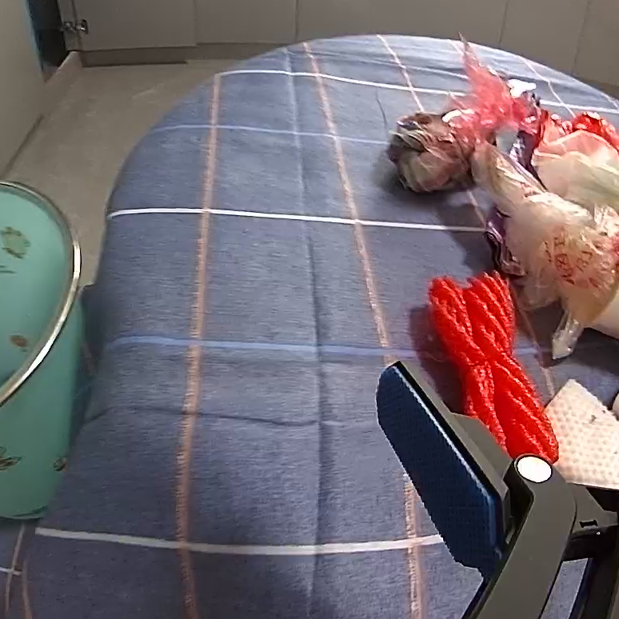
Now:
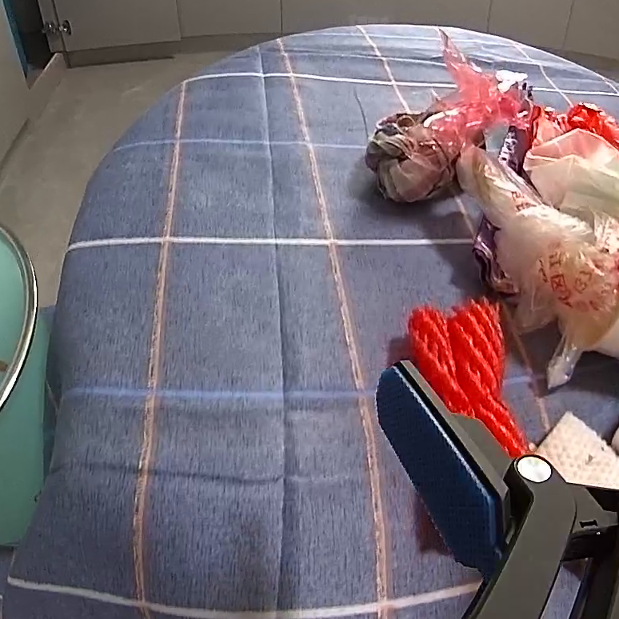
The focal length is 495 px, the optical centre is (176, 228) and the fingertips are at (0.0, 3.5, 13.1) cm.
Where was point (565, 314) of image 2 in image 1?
[567, 293]
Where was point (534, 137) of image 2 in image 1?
[541, 139]
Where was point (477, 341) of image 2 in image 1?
[490, 309]
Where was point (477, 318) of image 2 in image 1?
[489, 289]
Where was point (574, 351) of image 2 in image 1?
[576, 326]
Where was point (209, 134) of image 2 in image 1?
[242, 122]
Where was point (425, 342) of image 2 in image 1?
[445, 307]
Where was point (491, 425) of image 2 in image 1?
[505, 381]
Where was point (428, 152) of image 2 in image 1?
[445, 146]
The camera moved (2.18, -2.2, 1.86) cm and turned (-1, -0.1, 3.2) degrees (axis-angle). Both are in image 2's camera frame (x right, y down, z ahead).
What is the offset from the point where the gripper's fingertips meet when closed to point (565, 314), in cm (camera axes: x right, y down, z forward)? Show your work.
In image 1: (567, 293)
Lens distortion: too large to triangulate
Estimated depth ≈ 17.2 cm
Right of the camera ≈ 17.7 cm
Down from the camera ≈ 3.9 cm
From the fingertips = (right, down, depth) − fingertips = (17.7, 3.9, 17.2) − (0.0, 3.5, 13.1) = (17.7, 0.4, 4.1) cm
Between the fingers? no
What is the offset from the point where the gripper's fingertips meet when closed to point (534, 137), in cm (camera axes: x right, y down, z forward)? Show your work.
In image 1: (541, 139)
Lens distortion: too large to triangulate
Estimated depth ≈ 22.8 cm
Right of the camera ≈ 20.7 cm
Down from the camera ≈ -5.3 cm
From the fingertips = (right, down, depth) − fingertips = (20.7, -5.3, 22.8) − (0.0, 3.5, 13.1) = (20.7, -8.8, 9.7) cm
Between the fingers? no
